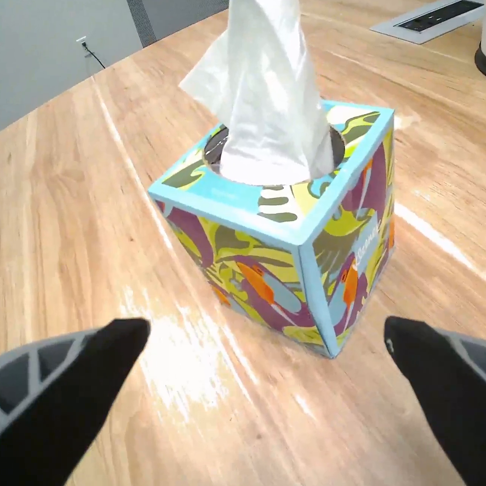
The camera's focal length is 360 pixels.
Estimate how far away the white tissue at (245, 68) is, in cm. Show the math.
Real size: about 8.9 cm
Edge pixels: (228, 1), (274, 184)
Size in the image = sqrt((274 - 228)^2 + (184 - 1)^2) = 189 px
Distance from the camera = focal length * real size / size in the image = 360 * 8.9 / 189 = 17.0 cm
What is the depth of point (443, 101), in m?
0.420
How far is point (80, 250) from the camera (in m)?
0.399
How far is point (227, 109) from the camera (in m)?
0.208
